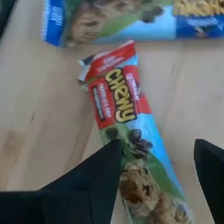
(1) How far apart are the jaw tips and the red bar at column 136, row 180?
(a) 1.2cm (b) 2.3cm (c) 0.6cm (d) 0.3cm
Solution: (b) 2.3cm
